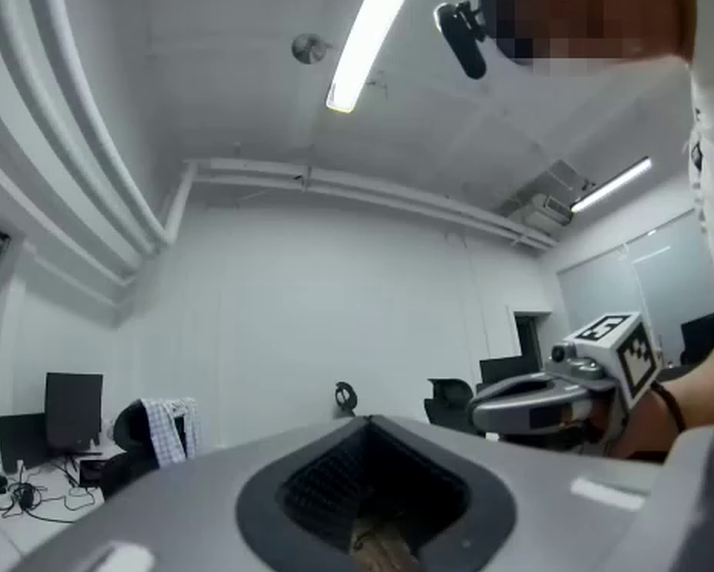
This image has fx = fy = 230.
Input: Tell me how far into the scene the shirt located at (x=172, y=433) sits, measured from the camera. Reply in plain English.
Output: It's roughly 0.5 m from the lens.
Input: Find the depth of point (x=331, y=236). Reply in plain English.
Output: 2.3 m from the camera.
Input: Along the camera's depth axis, how much farther is point (x=419, y=390) than point (x=310, y=397)? Reply in plain English.
Output: It's 0.3 m farther away.
Input: Guess how far point (x=411, y=213) is from the lens. Reply in plain English.
Output: 2.9 m or so.
